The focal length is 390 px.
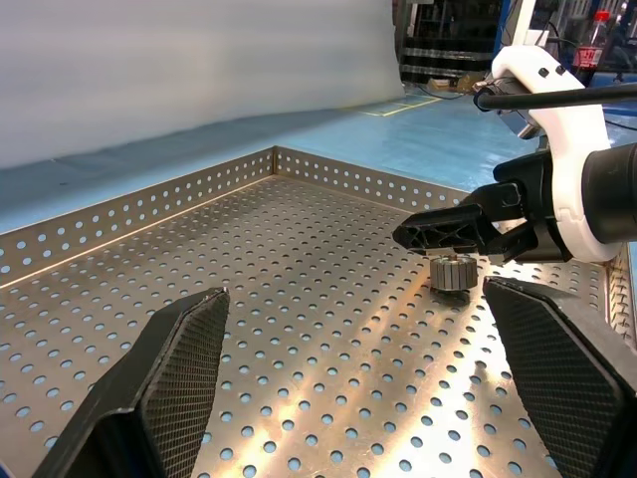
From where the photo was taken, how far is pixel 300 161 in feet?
1.579

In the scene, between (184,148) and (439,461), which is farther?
(184,148)

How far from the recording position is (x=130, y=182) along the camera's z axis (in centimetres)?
47.1

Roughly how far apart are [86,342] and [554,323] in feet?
0.852

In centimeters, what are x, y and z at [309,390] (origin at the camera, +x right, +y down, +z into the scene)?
(-0.8, 8.3, 21.7)

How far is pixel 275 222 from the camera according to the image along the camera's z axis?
38.7 cm

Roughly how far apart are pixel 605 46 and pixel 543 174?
1126mm

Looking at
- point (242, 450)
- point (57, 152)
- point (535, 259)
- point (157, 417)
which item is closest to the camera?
point (157, 417)

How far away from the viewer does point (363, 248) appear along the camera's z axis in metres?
0.352

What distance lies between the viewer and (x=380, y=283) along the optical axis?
31.1 centimetres

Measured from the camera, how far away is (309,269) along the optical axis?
319 millimetres

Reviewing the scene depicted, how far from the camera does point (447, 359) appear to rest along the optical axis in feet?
0.793

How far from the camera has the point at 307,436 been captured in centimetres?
19.4

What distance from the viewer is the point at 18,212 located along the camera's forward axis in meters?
0.389

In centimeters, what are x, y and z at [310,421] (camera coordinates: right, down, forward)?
(-0.7, 9.3, 20.1)

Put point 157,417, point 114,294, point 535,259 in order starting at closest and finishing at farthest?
1. point 157,417
2. point 535,259
3. point 114,294

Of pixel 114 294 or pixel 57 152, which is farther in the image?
pixel 57 152

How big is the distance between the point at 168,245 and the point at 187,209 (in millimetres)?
74

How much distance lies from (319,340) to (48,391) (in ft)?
0.511

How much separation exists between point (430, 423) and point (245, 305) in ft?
0.470

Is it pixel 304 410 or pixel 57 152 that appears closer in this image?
pixel 304 410

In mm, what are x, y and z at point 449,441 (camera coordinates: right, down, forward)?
(64, 101, 196)

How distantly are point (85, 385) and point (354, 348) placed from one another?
0.514 feet
